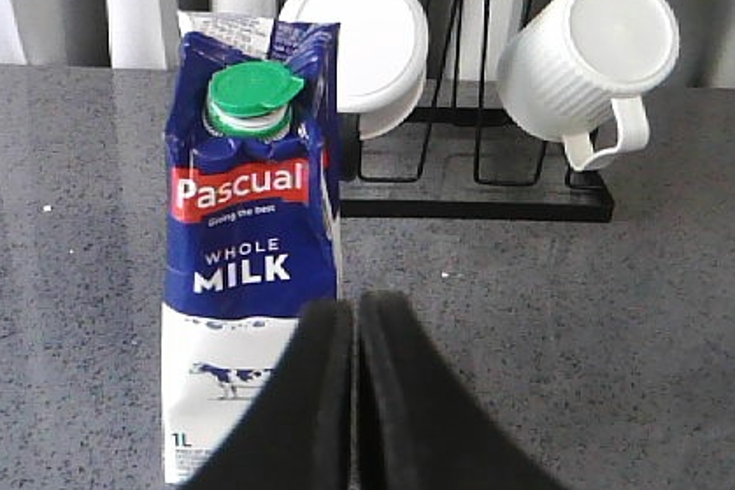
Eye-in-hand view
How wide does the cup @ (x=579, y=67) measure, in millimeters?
about 114 millimeters
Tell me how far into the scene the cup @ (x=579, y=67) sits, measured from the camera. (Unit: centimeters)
about 47.4 centimeters
